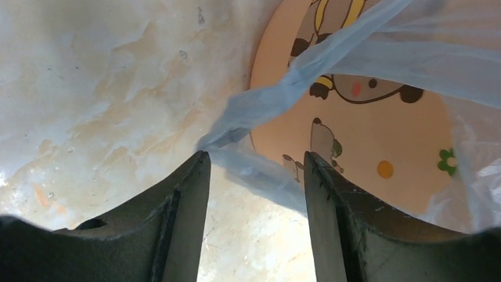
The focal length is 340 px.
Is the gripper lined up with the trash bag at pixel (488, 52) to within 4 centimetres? no
